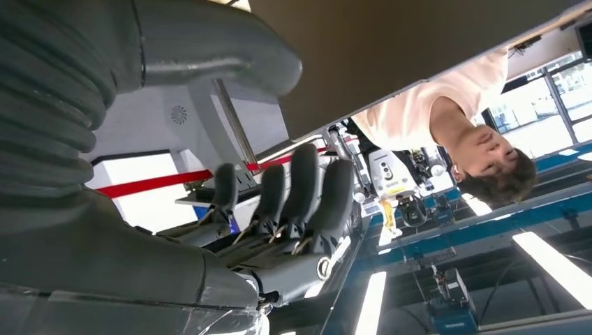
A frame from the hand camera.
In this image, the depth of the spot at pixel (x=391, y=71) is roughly 27.6 centimetres.
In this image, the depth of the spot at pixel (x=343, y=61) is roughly 29.9 centimetres.
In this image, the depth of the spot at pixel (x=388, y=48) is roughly 27.9 centimetres.
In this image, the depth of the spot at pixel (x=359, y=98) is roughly 28.8 centimetres.
